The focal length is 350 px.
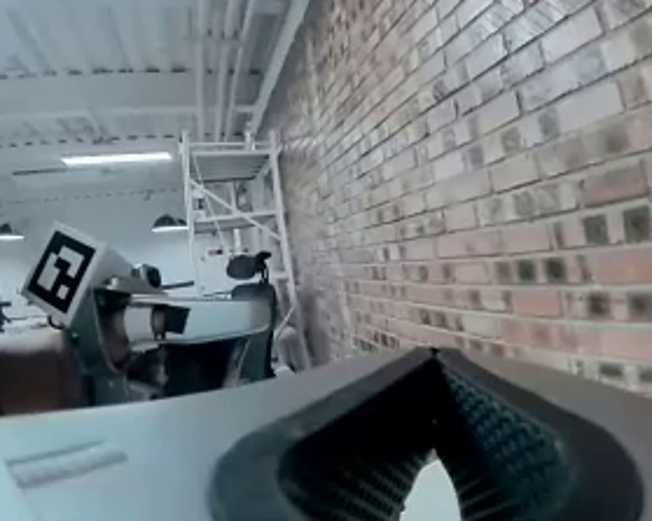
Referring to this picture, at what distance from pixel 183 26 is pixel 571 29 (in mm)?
3032

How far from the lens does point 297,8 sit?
1.699 m

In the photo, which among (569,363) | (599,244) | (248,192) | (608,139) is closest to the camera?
(608,139)

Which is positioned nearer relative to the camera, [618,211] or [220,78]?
[618,211]

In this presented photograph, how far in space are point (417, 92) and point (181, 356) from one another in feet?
2.555

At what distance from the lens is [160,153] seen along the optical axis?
374.1 centimetres

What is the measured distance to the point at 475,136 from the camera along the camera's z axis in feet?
2.073

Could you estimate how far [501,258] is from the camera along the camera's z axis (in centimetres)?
63.6

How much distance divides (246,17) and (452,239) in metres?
1.922

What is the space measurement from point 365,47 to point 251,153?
1.540 metres

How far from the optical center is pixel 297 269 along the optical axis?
7.907 feet

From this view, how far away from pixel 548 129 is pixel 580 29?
171 mm

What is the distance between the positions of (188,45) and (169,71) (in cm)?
46.6

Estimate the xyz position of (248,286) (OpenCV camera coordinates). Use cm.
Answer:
(-41.4, 14.1, 200.7)

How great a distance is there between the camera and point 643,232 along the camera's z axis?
13.78 inches

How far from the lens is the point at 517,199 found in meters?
0.562

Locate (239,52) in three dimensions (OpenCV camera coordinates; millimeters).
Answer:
(-672, -1386, 2253)

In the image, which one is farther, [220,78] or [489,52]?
[220,78]

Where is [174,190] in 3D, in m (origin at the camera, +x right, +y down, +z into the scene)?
(-1.978, -0.828, 4.610)

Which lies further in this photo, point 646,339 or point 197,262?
point 197,262

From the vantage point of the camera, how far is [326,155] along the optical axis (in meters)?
1.527

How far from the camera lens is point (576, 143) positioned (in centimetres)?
42.0

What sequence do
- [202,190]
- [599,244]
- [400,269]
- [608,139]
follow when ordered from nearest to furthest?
[608,139]
[599,244]
[400,269]
[202,190]
